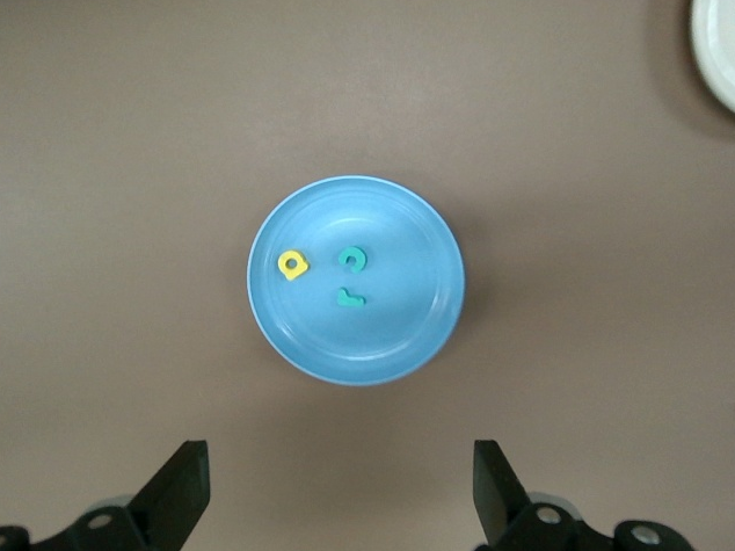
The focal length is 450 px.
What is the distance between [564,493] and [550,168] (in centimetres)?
34.4

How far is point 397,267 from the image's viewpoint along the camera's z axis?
0.422 meters

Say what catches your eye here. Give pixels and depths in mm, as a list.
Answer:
- blue plate (402, 223): 410 mm

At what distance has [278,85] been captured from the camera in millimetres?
394

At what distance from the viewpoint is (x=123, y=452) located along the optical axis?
48.6 centimetres

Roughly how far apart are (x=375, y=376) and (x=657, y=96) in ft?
1.167

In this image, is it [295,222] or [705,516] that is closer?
[295,222]

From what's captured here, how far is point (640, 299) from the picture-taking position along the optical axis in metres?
0.428

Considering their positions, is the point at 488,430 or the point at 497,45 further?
the point at 488,430

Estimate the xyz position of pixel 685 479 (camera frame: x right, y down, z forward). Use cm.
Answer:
(34.0, 21.8, 47.1)

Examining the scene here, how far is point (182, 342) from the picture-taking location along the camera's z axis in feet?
1.490

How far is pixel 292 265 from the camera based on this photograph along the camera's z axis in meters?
0.422

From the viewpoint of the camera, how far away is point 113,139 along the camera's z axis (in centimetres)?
41.0

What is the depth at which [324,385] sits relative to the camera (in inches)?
18.11

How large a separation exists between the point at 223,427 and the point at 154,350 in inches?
4.22

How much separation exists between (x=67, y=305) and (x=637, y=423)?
593 mm

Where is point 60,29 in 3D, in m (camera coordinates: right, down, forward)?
(-0.265, -0.212, 0.389)
